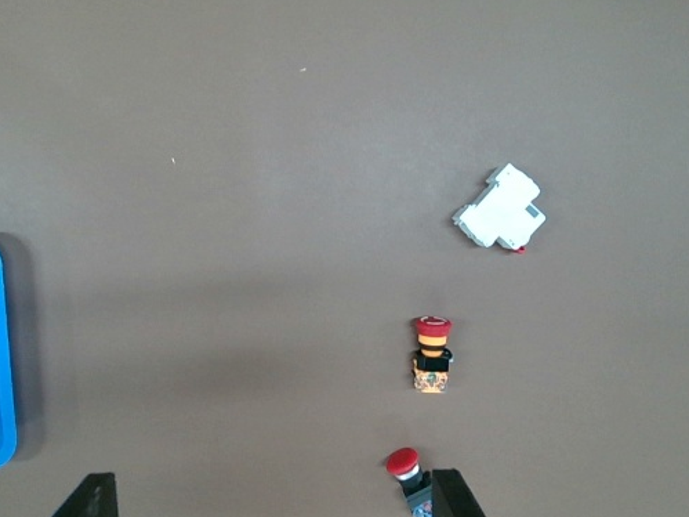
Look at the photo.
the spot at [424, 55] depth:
0.569 meters.
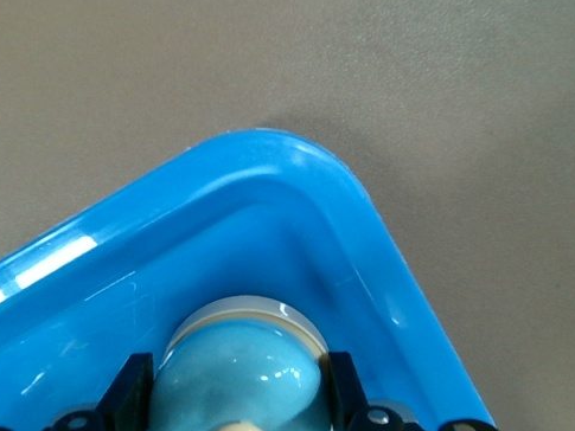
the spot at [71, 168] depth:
0.162 meters.
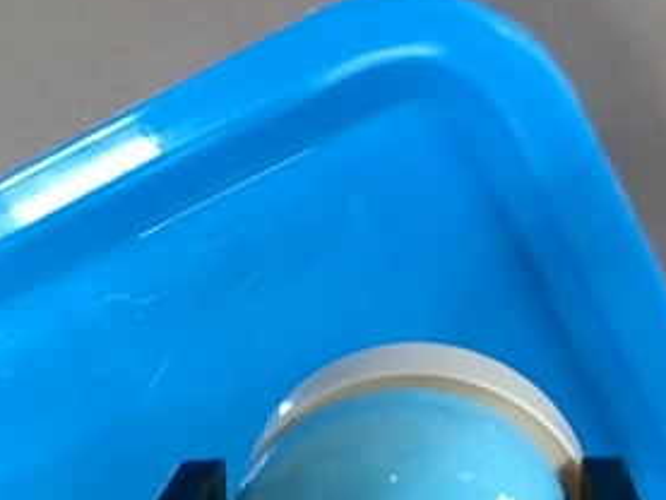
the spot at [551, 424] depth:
0.150 meters.
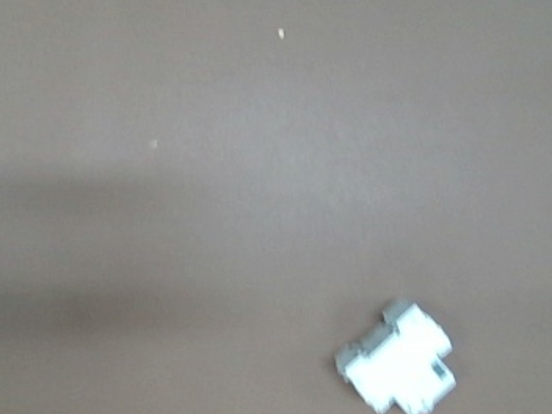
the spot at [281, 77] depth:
0.469 meters.
